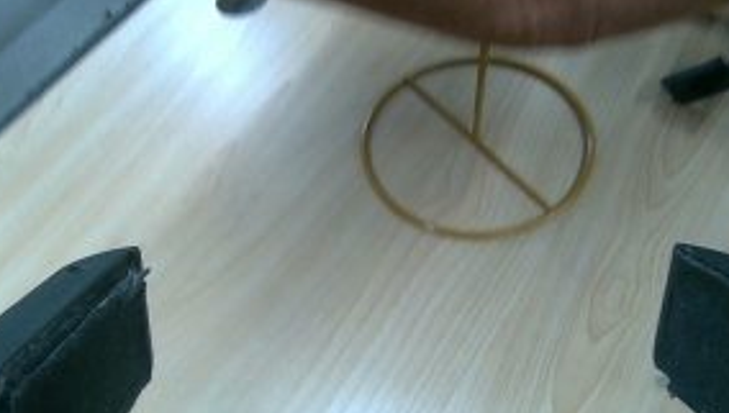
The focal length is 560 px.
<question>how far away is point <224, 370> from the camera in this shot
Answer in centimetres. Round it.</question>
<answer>about 33 cm</answer>
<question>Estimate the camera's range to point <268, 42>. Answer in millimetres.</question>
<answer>about 472 mm</answer>
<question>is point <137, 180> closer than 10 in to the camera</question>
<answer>no</answer>
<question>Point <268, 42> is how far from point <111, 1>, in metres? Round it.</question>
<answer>about 1.26 m</answer>
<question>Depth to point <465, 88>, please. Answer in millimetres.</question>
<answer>about 419 mm</answer>
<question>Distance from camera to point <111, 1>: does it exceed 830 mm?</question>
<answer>yes</answer>
